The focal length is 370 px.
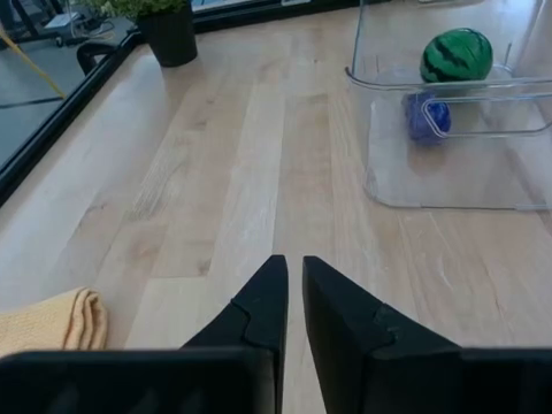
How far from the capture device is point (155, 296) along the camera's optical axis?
26.8cm

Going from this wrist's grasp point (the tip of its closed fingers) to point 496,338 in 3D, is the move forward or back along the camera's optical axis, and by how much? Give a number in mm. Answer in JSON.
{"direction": "forward", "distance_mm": 100}

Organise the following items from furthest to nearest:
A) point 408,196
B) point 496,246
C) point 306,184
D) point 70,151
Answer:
point 70,151 → point 306,184 → point 408,196 → point 496,246

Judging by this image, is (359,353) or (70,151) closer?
(359,353)

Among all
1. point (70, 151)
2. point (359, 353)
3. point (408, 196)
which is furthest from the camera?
point (70, 151)

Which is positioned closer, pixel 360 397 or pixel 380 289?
pixel 360 397

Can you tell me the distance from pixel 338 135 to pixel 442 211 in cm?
13.4

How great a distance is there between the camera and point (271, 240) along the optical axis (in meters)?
0.290

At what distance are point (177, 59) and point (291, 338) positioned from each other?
0.490m

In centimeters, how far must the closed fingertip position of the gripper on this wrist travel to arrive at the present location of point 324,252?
16.6

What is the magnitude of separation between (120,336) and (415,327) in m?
0.235

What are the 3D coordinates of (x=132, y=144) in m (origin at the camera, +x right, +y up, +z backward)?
(-0.168, 0.074, -0.431)

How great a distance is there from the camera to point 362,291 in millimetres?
82

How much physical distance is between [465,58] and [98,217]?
0.370 m

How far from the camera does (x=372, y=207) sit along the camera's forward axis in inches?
11.72

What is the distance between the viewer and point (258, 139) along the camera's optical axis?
393 mm

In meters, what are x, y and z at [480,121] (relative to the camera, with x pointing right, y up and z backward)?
(0.118, 0.049, -0.218)

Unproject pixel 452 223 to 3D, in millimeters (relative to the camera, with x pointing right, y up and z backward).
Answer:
(128, -12, -274)

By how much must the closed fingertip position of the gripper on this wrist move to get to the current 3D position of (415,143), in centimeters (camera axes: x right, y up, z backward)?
(8.2, 6.1, -12.9)

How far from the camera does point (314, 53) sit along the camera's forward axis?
0.524 meters

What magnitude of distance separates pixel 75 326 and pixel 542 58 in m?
0.440

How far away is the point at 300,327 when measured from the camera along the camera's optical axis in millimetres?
233

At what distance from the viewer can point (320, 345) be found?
87 millimetres

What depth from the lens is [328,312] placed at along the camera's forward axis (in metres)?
0.079

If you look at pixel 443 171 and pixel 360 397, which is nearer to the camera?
pixel 360 397

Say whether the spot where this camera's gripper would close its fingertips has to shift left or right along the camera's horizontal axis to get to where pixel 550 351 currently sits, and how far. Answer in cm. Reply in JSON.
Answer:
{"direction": "right", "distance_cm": 2.1}

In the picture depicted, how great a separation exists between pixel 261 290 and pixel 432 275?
0.646ft
